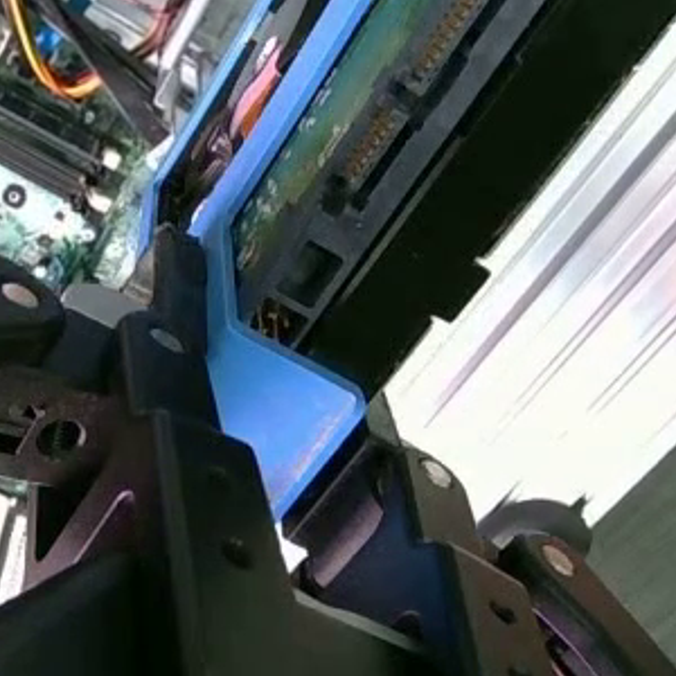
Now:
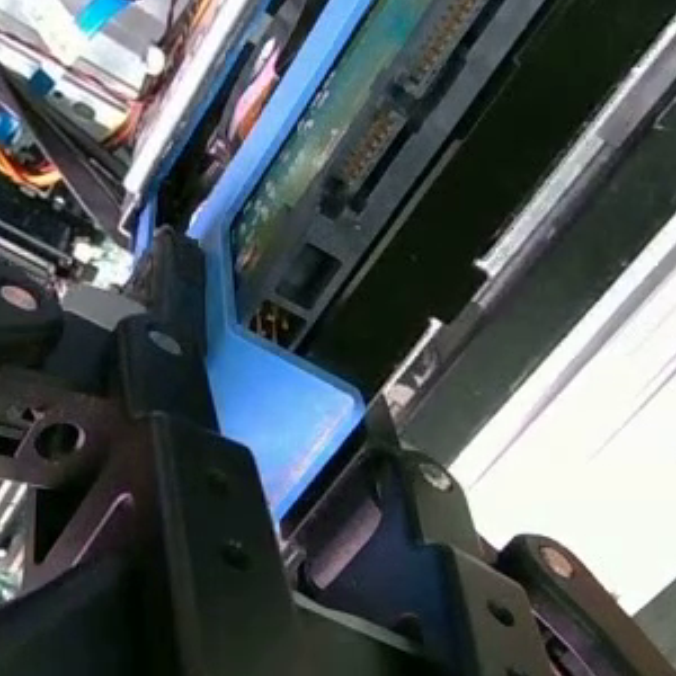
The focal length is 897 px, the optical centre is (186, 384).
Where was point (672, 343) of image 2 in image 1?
[633, 255]
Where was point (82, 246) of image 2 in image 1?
[110, 155]
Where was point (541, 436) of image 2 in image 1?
[517, 342]
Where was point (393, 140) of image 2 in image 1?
moved
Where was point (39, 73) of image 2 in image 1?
out of view
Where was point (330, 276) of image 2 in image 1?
moved
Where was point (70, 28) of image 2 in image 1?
out of view
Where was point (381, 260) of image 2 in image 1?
moved
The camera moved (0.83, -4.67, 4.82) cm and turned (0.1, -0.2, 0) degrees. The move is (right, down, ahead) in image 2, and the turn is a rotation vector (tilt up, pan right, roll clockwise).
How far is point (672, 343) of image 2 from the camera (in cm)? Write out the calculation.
Same point in image 1: (633, 255)
Lens distortion: small
Corrected for the turn = (633, 255) rotated by (-0.1, 0.2, 0) degrees = (637, 256)
Parallax in y = 256 - 343 = -87 px
Pixels from centre = 256 - 384 = -128 px
Depth = (focal length * move down - pixels from centre * move ahead) / parallax = (897 * (-4.67) - (-128) * 4.82) / (-87) = (-4188.99 - (-616.96)) / (-87) = -3572.03 / (-87) = 41.1 cm
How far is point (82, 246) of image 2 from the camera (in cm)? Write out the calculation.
Same point in image 1: (110, 155)
Lens distortion: small
Corrected for the turn = (110, 155) rotated by (-0.1, 0.2, 0) degrees = (113, 157)
Parallax in y = 157 - 246 = -89 px
Pixels from centre = 157 - 384 = -227 px
Depth = (focal length * move down - pixels from centre * move ahead) / parallax = (897 * (-4.67) - (-227) * 4.82) / (-89) = (-4188.99 - (-1094.14)) / (-89) = -3094.85 / (-89) = 34.8 cm
